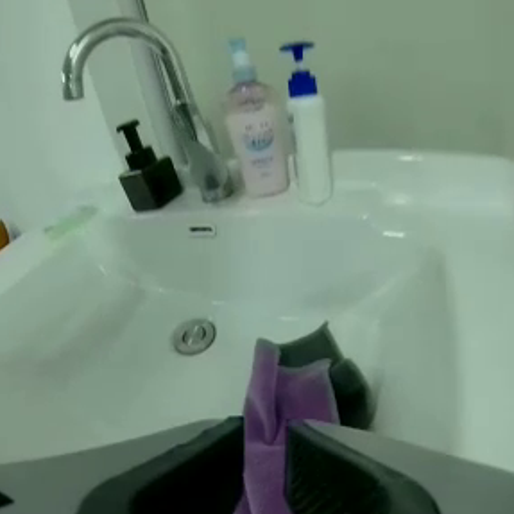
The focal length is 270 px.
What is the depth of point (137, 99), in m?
0.49
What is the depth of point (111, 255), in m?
0.48
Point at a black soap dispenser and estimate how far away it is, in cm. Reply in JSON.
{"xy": [149, 183], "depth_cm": 37.9}
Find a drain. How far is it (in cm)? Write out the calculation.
Pixel: (192, 335)
Endpoints: (173, 346), (213, 326)
Size in pixels = √((213 - 173)² + (346 - 326)²) = 45 px
Real size ≈ 6.6 cm
Distance = focal length × real size / size in pixels = 270 × 6.6 / 45 = 39.6 cm
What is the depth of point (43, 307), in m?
0.41
